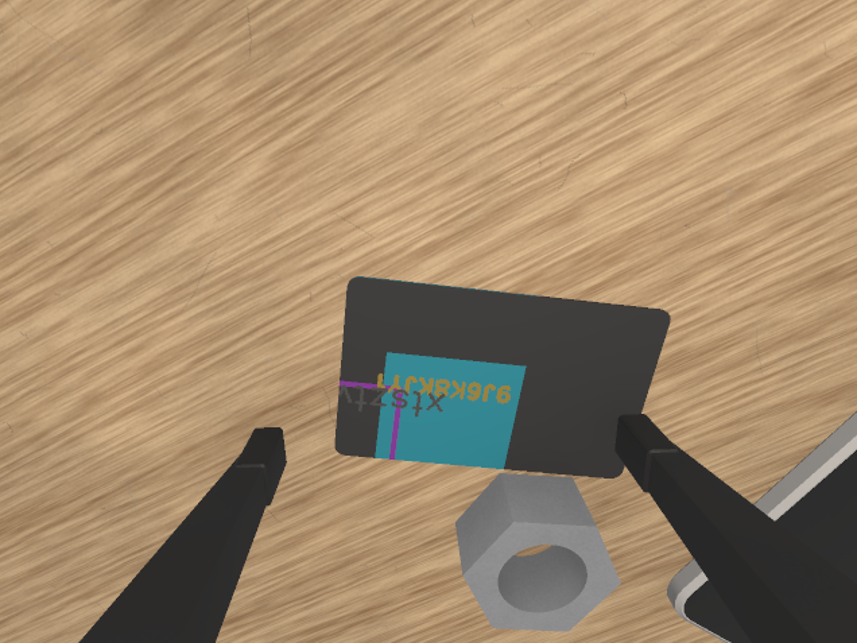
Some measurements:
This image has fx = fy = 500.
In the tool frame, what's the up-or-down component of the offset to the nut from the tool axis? Down by 47 millimetres
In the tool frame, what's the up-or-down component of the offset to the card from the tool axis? Up by 17 millimetres
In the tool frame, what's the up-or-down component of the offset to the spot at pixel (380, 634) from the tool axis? Down by 82 millimetres
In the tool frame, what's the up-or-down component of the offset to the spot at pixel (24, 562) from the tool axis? Down by 47 millimetres
